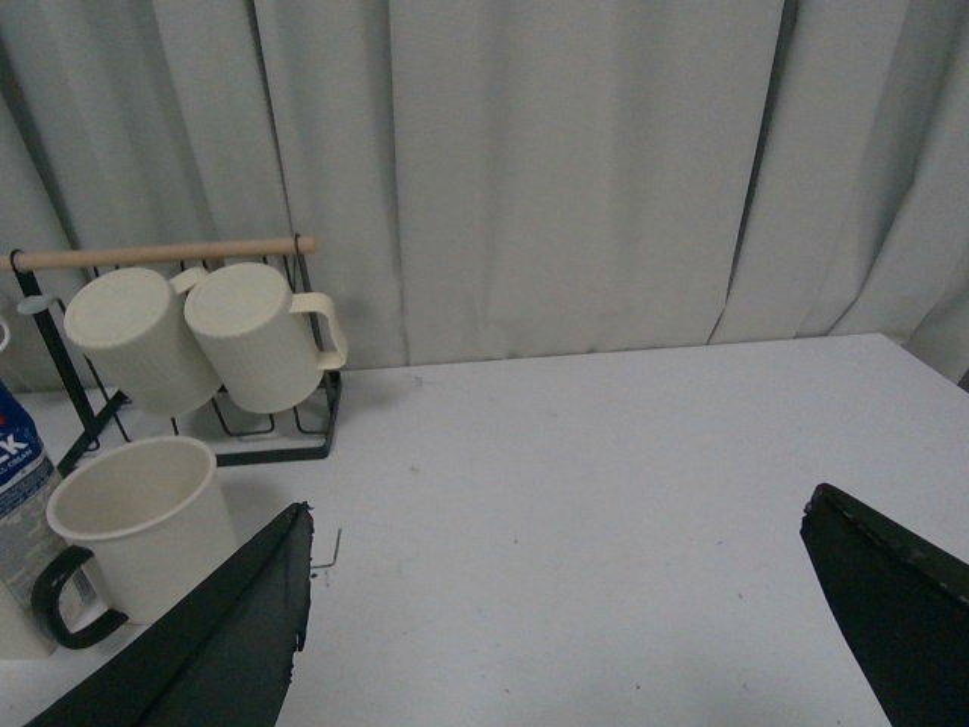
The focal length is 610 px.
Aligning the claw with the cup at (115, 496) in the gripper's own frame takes 0.25 metres left and 0.20 metres down.
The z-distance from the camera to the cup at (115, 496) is 0.39 metres.
